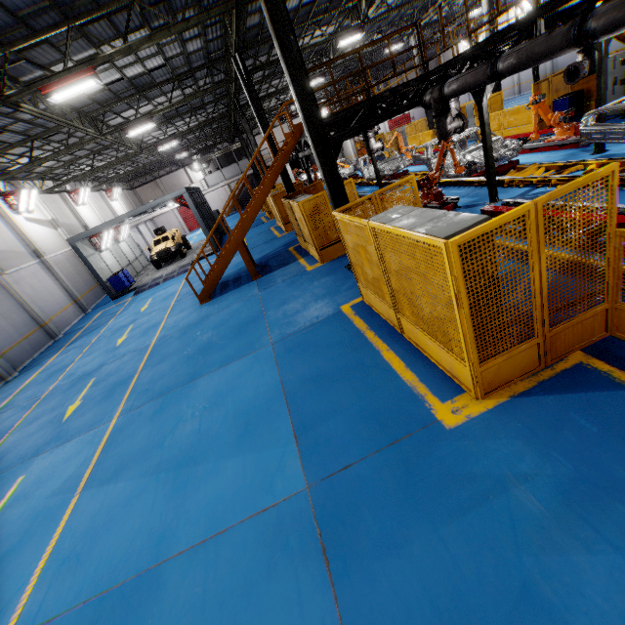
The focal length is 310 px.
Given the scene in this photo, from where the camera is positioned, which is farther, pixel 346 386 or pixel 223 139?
pixel 223 139

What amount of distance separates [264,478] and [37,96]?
51.9 ft

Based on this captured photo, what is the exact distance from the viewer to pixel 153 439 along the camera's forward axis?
6070mm

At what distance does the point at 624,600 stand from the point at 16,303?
22.4 metres

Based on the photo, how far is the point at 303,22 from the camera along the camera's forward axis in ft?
53.6

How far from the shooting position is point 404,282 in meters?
4.70

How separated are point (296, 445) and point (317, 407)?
726 mm

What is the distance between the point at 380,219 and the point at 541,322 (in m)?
2.62

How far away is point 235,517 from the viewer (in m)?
4.00

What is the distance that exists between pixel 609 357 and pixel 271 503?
15.2ft

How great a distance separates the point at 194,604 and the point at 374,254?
517cm

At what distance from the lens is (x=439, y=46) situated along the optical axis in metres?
38.6

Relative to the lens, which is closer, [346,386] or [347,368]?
[346,386]

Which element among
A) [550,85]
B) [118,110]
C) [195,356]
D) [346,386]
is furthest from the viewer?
[118,110]

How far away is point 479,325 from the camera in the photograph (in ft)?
12.0

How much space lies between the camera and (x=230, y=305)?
1116 cm

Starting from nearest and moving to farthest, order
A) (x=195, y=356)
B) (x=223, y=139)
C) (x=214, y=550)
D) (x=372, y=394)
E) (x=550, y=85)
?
(x=214, y=550)
(x=372, y=394)
(x=195, y=356)
(x=550, y=85)
(x=223, y=139)

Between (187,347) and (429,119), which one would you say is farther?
(429,119)

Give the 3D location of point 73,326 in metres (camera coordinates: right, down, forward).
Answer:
(-14.40, 0.85, 18.84)

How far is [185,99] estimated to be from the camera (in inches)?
644

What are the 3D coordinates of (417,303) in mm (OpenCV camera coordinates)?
(1545, -136, 4598)

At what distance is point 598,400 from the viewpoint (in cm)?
352

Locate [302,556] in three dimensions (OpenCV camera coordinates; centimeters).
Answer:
(-11, 259, 332)
